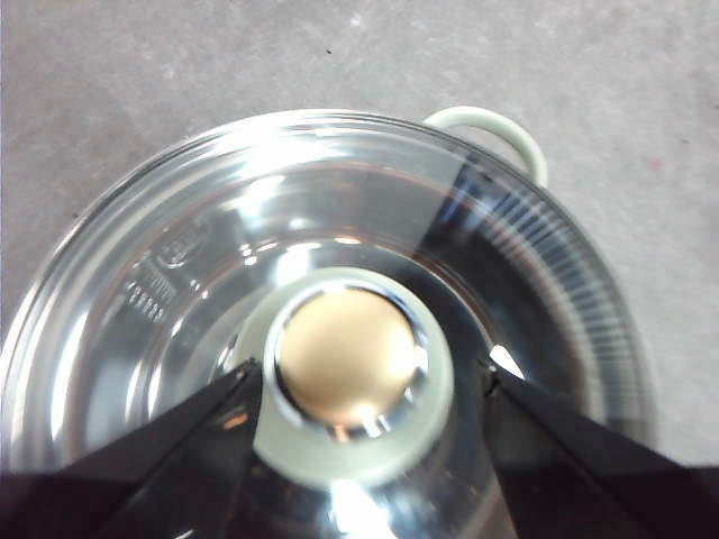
Question: Does the lid at (x=203, y=258) need to be pushed right or left to be horizontally centred in the photo?
Answer: right

Question: in the frame, does the knob at (x=343, y=469) sit left or right of the lid at (x=203, y=258)?
Answer: right

Question: Is it true that advancing the gripper 20 centimetres would make its fingertips undershoot the lid at (x=203, y=258)? (Y/N)
Answer: N

Question: In the image, should the knob at (x=343, y=469) move up or down to reach the lid at (x=203, y=258)?
Answer: up

Question: Does moving the lid at (x=203, y=258) to where the knob at (x=343, y=469) is mean moving it farther from the camera or closer to the camera?
Answer: closer

